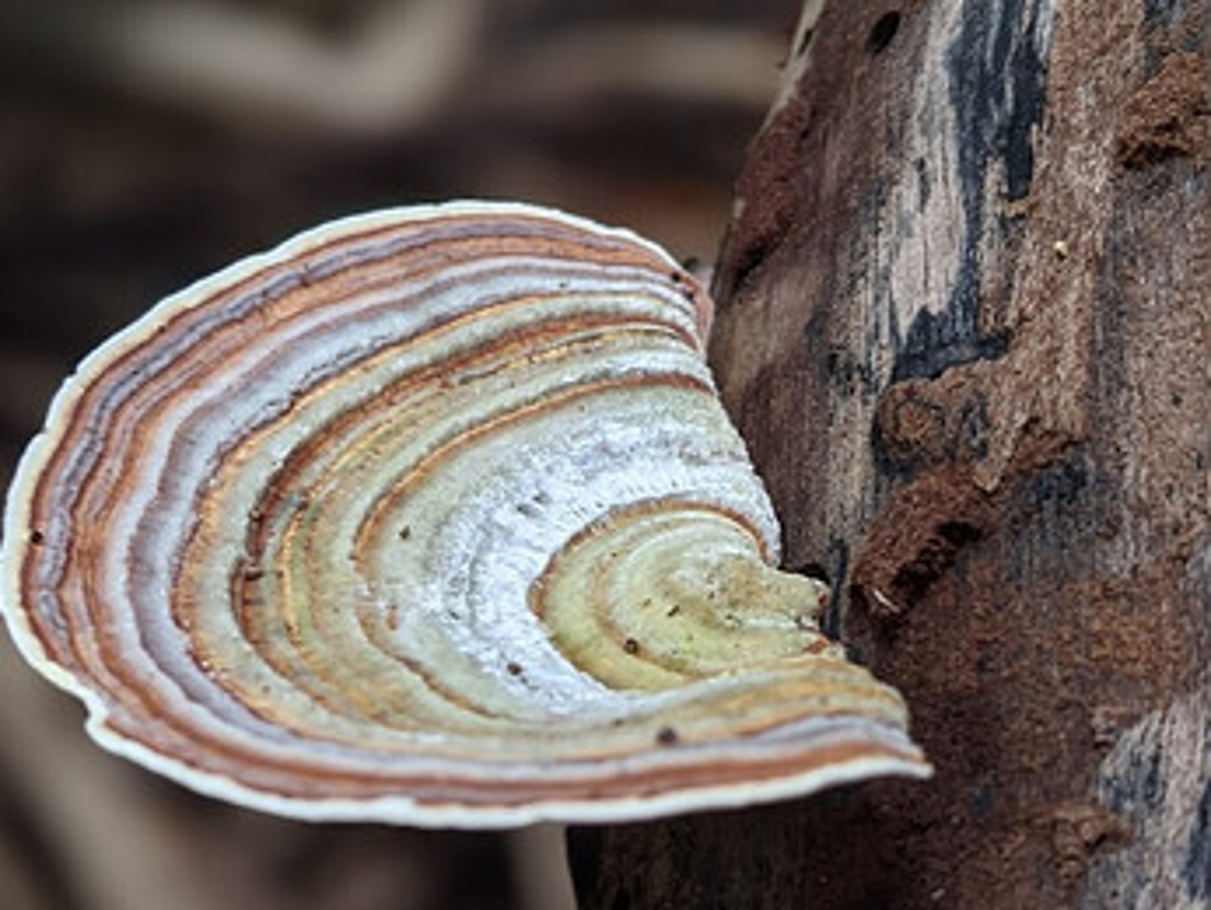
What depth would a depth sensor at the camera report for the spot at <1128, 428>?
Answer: roughly 7.5 inches
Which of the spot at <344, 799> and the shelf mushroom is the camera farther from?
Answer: the shelf mushroom
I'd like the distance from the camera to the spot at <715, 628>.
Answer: roughly 7.5 inches
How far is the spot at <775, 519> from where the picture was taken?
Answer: roughly 8.0 inches
